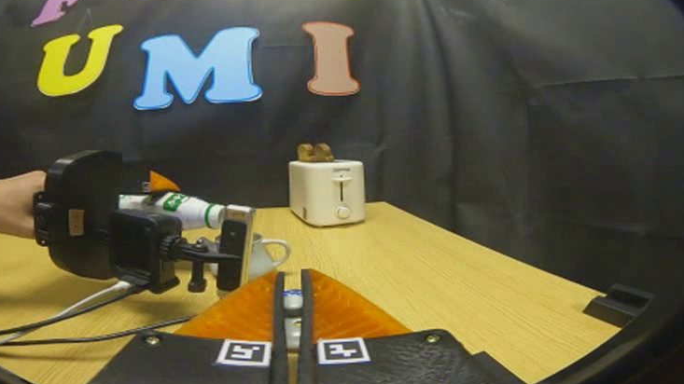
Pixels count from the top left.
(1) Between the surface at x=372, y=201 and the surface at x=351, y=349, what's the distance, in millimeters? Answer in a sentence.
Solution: Taking depth into account, the surface at x=372, y=201 and the surface at x=351, y=349 are 787 millimeters apart.
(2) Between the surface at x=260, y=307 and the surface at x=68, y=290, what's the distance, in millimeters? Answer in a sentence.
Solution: Taking depth into account, the surface at x=260, y=307 and the surface at x=68, y=290 are 327 millimeters apart.
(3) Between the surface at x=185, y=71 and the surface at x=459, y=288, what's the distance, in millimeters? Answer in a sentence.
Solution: Taking depth into account, the surface at x=185, y=71 and the surface at x=459, y=288 are 845 millimeters apart.
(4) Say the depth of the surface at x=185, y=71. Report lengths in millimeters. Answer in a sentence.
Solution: The surface at x=185, y=71 lies at roughly 635 millimeters from the camera.
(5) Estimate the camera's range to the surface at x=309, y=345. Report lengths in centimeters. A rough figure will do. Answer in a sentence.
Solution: The surface at x=309, y=345 appears at a camera distance of 8 centimeters.
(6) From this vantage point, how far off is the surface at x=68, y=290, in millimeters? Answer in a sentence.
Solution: Looking through the camera, the surface at x=68, y=290 is about 198 millimeters away.
